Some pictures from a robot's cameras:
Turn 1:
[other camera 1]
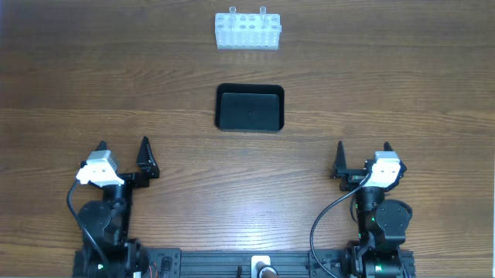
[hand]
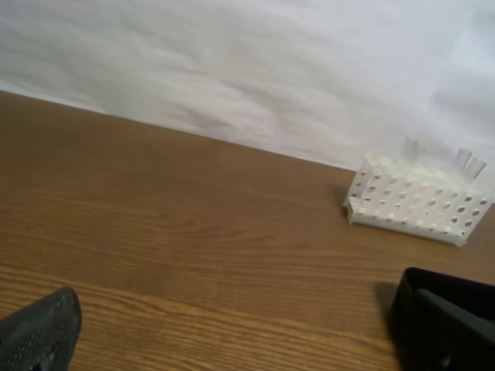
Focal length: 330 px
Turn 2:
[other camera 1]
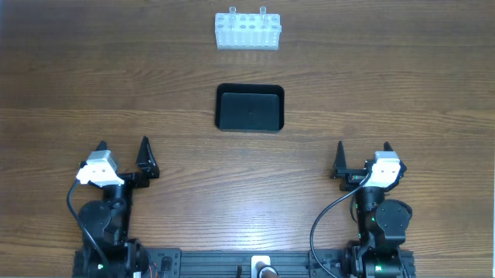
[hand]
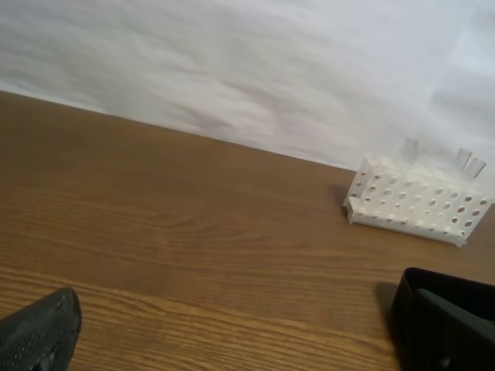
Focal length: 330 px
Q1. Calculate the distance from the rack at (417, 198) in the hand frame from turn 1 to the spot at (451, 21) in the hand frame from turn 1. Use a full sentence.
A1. A string stretched from the rack at (417, 198) in the hand frame from turn 1 to the spot at (451, 21) in the hand frame from turn 1 would measure 28.7 cm.

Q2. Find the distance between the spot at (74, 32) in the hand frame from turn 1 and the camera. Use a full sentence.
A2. The spot at (74, 32) in the hand frame from turn 1 has a depth from the camera of 53.7 cm.

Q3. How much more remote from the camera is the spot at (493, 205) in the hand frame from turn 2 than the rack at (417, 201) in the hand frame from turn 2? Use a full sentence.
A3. The front-to-back separation from the rack at (417, 201) in the hand frame from turn 2 back to the spot at (493, 205) in the hand frame from turn 2 is 19.6 cm.

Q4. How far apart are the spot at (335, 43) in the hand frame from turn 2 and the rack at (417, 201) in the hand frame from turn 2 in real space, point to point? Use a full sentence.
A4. As the crow flies, the spot at (335, 43) in the hand frame from turn 2 to the rack at (417, 201) in the hand frame from turn 2 is 27.6 cm.

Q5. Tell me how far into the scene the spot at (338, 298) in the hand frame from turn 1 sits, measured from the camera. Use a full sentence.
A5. The distance between the camera and the spot at (338, 298) in the hand frame from turn 1 comes out to 35.0 cm.

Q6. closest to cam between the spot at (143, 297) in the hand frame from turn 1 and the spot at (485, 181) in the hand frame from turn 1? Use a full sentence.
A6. Comparing the spot at (143, 297) in the hand frame from turn 1 with the spot at (485, 181) in the hand frame from turn 1, the nearer to the camera is the spot at (143, 297) in the hand frame from turn 1.

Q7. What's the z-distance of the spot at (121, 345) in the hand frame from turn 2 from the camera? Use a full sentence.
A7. From where the picture was taken, the spot at (121, 345) in the hand frame from turn 2 is about 25.3 cm away.

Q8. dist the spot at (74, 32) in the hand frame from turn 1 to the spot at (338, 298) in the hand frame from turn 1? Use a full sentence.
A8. In the real scene, the spot at (74, 32) in the hand frame from turn 1 and the spot at (338, 298) in the hand frame from turn 1 are separated by 56.0 cm, point to point.

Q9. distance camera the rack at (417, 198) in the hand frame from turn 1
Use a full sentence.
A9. The depth of the rack at (417, 198) in the hand frame from turn 1 is 46.0 cm.

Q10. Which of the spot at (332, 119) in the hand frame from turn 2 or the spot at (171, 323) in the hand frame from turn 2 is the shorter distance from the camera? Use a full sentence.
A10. Between the spot at (332, 119) in the hand frame from turn 2 and the spot at (171, 323) in the hand frame from turn 2, the one that comes first in depth is the spot at (171, 323) in the hand frame from turn 2.

